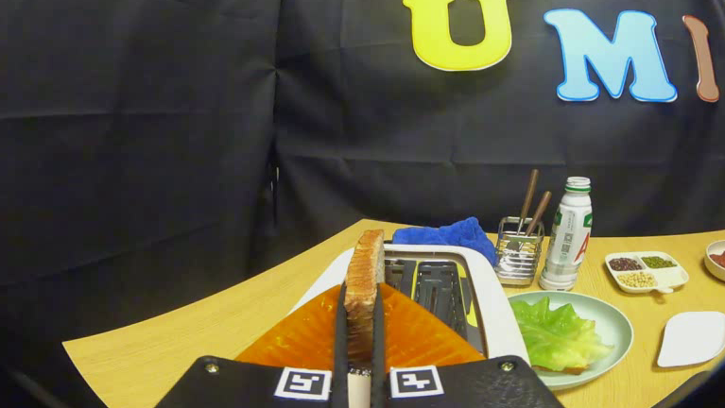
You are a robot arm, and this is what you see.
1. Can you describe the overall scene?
A gripper with orange fingers holds a slice of bread above a wooden table, in front of what looks like a toaster. Around it are a blue cloth, a wire holder with sticks in it, a bottle, a plate of lettuce and a divided dish of small ingredients. Colourful letters hang on the dark backdrop.
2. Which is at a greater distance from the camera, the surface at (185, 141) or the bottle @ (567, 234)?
The surface at (185, 141)
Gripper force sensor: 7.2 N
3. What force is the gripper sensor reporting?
The gripper force sensor reports 7.2 N.
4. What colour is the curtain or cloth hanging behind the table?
Black
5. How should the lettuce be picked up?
Gently, with a light grip to avoid tearing
